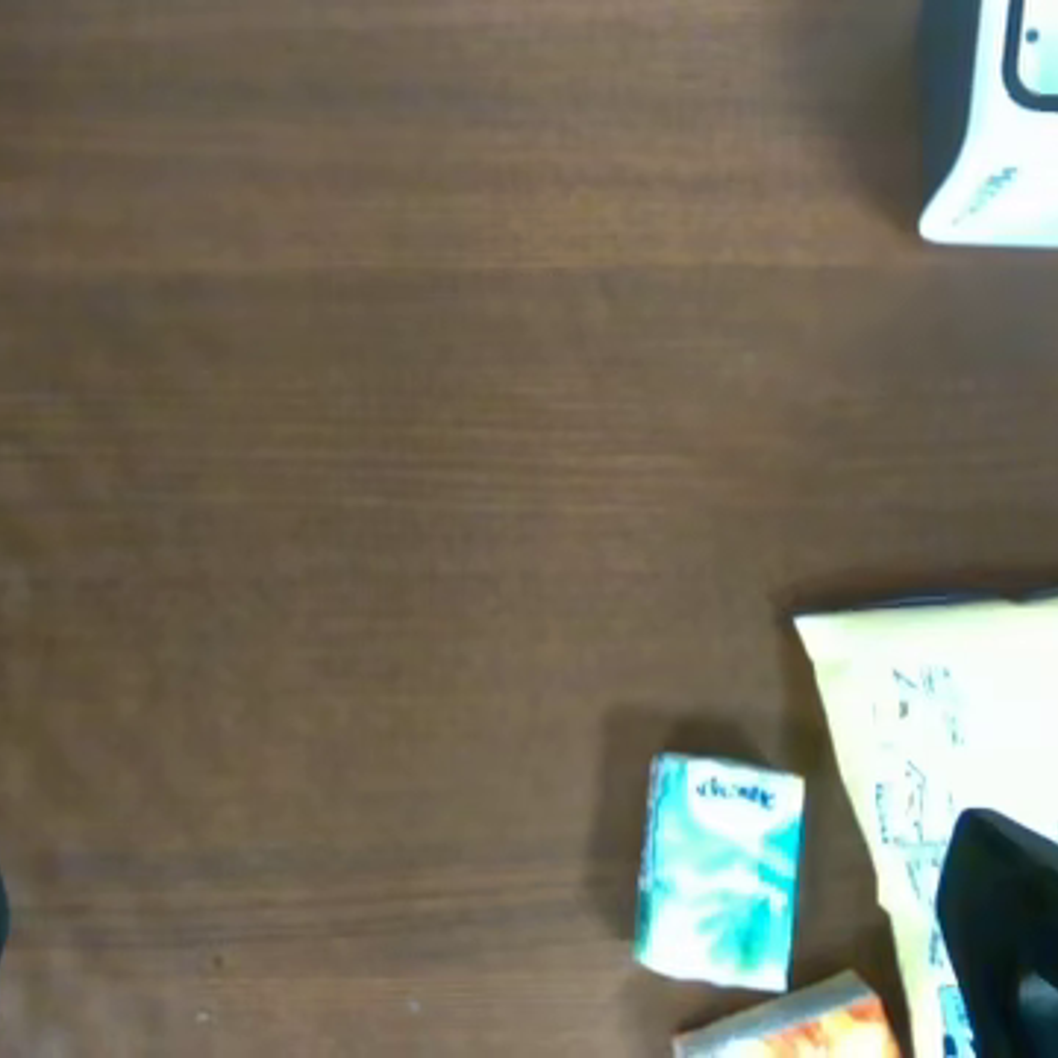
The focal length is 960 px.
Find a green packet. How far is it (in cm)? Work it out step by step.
Pixel: (715, 927)
Endpoints: (709, 978), (730, 762)
Size in pixels = sqrt((730 - 709)^2 + (978 - 762)^2) = 217 px
Real size ≈ 7.6 cm
Depth = focal length * real size / size in pixels = 960 * 7.6 / 217 = 33.6 cm
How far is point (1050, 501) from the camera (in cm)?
39.4
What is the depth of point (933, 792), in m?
0.34
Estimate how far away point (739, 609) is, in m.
0.39
